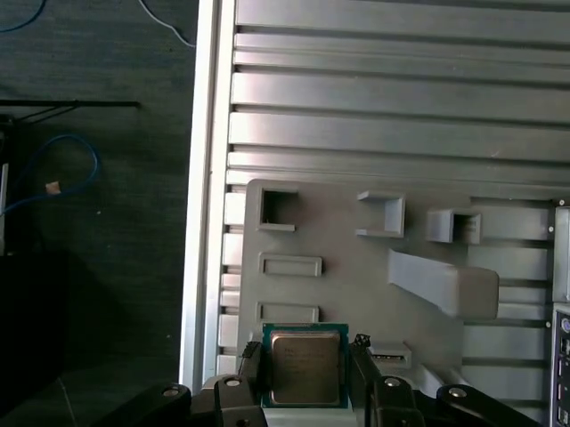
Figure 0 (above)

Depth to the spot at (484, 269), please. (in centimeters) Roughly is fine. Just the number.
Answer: 20
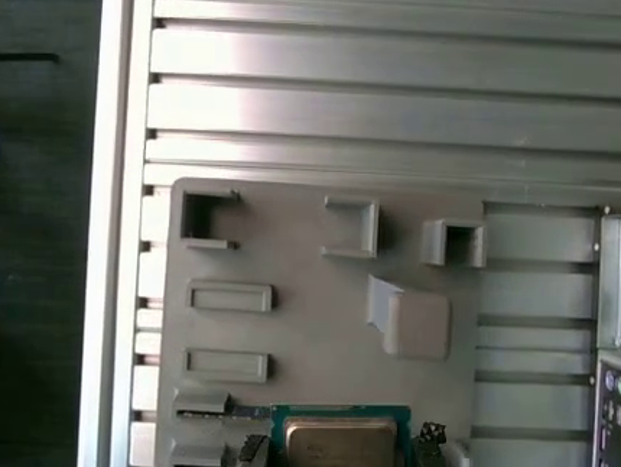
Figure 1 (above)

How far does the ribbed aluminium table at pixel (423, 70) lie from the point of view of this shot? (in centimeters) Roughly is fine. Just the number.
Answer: 41
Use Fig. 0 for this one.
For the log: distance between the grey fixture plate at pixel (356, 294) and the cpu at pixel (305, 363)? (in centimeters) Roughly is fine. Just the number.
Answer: 20
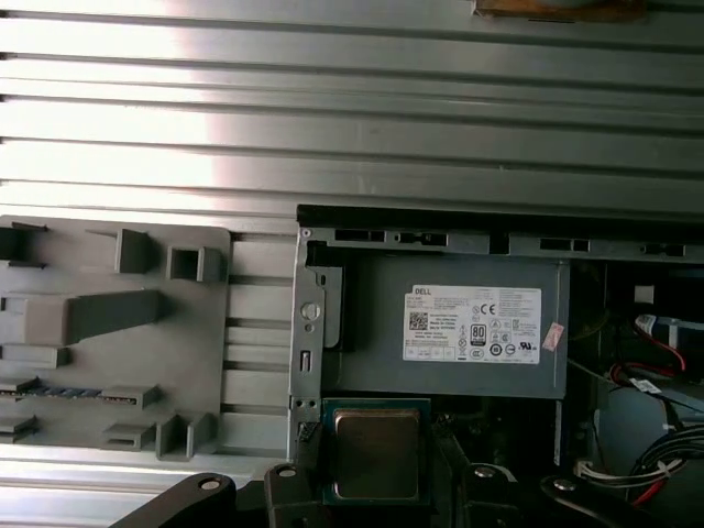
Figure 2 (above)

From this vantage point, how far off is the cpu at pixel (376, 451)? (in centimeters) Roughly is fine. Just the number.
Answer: 15
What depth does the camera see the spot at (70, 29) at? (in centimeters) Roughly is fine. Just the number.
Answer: 41
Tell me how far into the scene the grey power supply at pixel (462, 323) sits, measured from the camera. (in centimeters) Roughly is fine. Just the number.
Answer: 25
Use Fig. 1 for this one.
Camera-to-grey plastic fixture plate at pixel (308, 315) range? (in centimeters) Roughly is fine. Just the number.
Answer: 40
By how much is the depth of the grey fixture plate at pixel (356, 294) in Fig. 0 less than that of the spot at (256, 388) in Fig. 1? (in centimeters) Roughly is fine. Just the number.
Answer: 6
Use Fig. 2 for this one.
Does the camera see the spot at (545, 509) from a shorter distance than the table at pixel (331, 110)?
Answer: Yes
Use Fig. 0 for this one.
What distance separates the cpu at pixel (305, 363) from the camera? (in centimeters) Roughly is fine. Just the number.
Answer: 15
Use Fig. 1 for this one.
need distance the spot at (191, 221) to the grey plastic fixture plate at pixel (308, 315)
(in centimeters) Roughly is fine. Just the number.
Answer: 10
